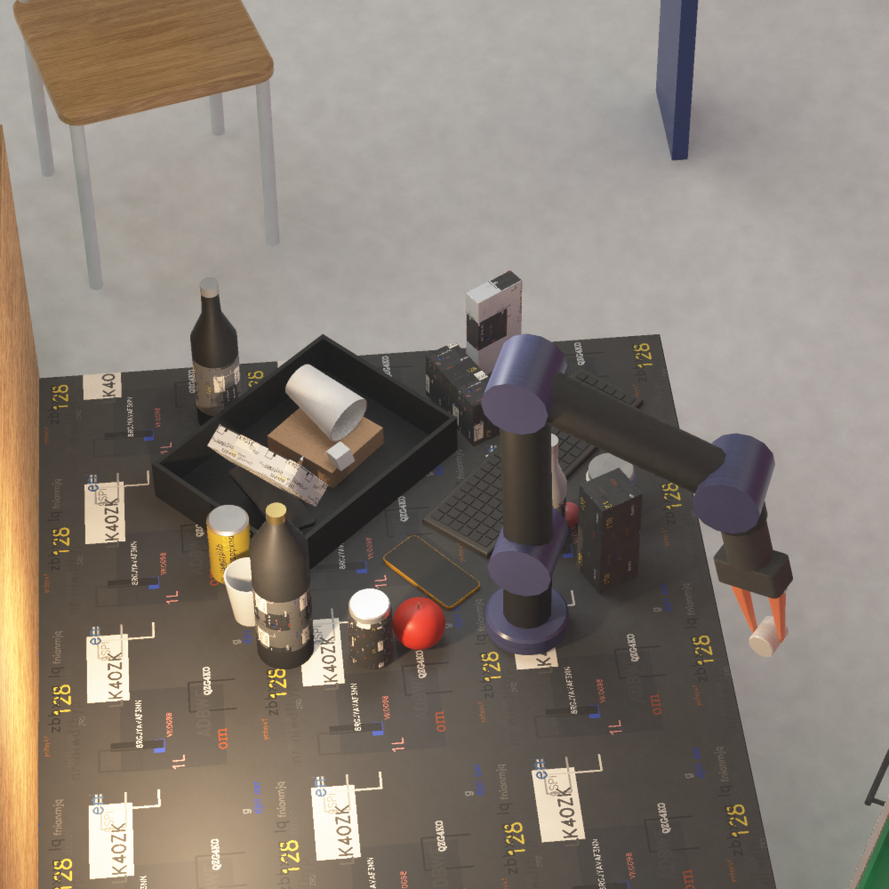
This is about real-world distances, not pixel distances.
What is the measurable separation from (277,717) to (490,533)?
484 mm

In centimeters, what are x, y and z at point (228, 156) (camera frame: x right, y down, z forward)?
(-46.2, -61.6, 635.2)

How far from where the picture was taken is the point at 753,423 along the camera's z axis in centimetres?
577.9

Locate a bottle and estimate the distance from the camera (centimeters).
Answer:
[282, 591], 441.2 centimeters

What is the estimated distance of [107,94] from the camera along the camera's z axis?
5775 millimetres

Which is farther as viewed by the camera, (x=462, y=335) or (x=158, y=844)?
(x=462, y=335)

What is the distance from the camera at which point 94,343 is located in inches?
234.29

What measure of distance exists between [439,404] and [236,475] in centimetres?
39.9

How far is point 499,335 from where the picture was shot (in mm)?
4945

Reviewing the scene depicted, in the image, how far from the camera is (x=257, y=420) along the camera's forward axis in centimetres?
491.2

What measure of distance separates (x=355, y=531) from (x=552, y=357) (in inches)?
25.69

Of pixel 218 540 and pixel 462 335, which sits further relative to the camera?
pixel 462 335

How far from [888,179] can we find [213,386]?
2025mm

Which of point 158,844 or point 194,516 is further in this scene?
point 194,516

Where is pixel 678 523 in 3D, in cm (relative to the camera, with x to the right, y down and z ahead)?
(37.5, 12.6, 474.8)

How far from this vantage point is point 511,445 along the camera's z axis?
14.018ft

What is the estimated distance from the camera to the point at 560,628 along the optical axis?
14.930ft

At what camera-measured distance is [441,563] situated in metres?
4.680
